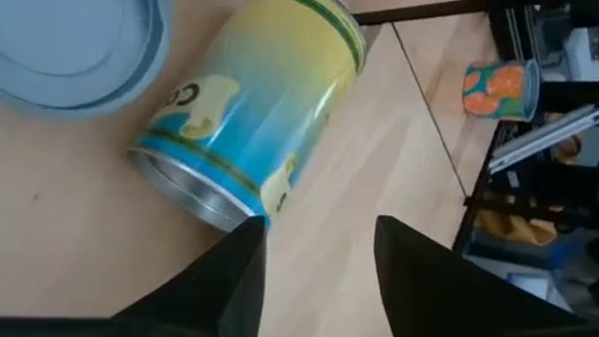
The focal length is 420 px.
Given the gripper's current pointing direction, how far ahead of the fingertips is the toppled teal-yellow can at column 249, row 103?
6 cm
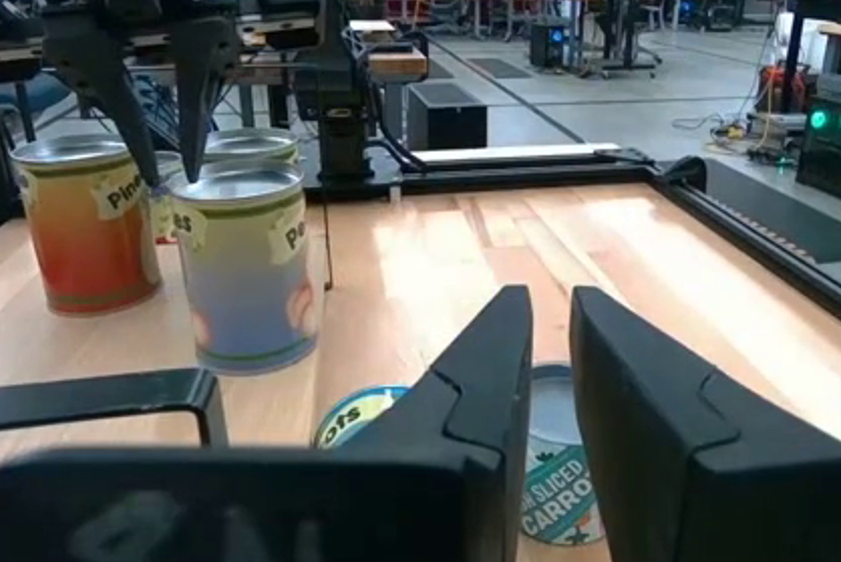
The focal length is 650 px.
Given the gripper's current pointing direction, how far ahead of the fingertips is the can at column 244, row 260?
20 cm
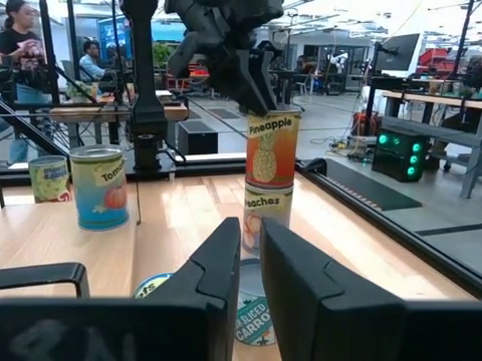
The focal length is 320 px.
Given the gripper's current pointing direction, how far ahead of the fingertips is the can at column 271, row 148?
26 cm
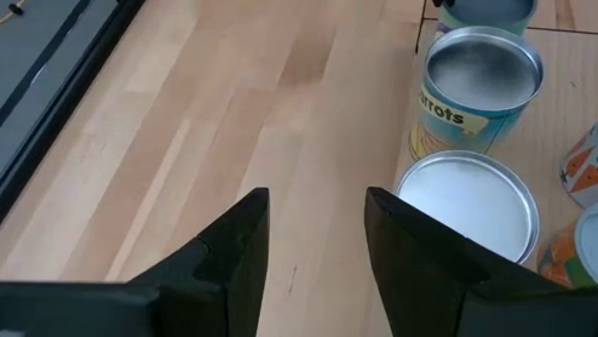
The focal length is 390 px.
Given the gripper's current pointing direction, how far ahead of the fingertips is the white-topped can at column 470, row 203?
8 cm
